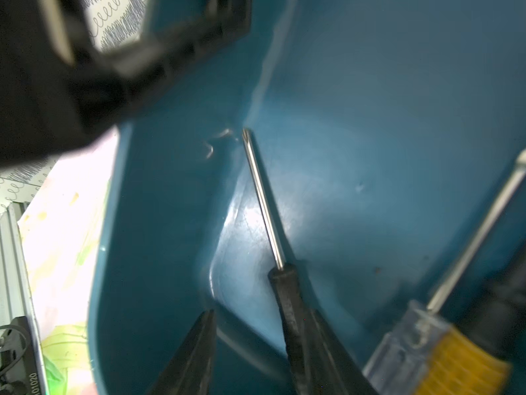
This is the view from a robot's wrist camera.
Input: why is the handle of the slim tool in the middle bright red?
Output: it's not red, it's black
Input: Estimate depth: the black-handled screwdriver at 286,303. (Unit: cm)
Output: 11.7
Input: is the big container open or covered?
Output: open at the top
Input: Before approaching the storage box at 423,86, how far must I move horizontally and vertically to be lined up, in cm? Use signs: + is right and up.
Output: (+7.3, +8.4)
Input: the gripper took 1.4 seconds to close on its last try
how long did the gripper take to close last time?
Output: it took 1.4 seconds to close.
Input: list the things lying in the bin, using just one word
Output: screwdrivers
